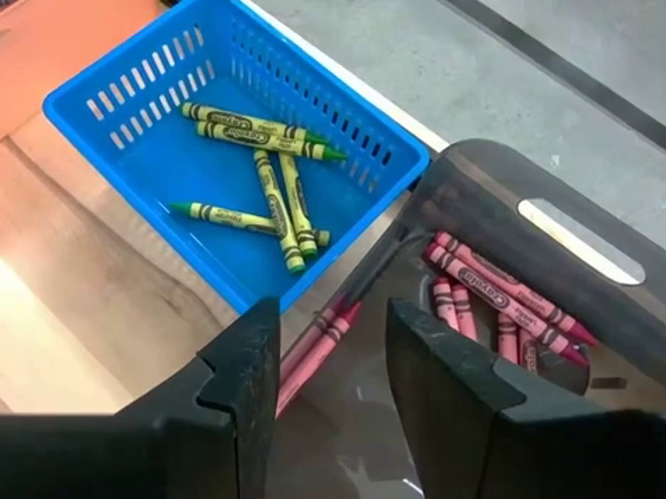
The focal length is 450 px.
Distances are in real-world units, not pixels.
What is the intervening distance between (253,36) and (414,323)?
0.202 meters

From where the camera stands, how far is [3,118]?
0.242 m

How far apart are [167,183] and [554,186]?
19.4 centimetres

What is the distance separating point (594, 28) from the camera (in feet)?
4.799

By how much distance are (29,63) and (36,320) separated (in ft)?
0.459

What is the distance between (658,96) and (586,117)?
0.824 feet

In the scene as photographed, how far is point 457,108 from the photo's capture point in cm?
130.4

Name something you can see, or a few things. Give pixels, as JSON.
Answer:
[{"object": "red crayon", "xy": [310, 340]}]

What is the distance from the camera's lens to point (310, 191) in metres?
0.257

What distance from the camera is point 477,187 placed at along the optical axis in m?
0.206

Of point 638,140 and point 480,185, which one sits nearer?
point 480,185

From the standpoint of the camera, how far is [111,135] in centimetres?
23.9

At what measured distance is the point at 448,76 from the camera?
4.394 ft

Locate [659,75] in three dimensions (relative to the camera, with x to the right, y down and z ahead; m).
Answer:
(0.981, -0.525, 1.423)

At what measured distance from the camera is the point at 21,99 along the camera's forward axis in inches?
9.58

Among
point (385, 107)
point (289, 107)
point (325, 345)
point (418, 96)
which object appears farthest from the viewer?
point (418, 96)

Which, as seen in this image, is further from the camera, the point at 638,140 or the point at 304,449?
the point at 638,140

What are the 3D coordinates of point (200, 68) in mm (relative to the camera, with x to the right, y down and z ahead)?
(-78, -107, 260)
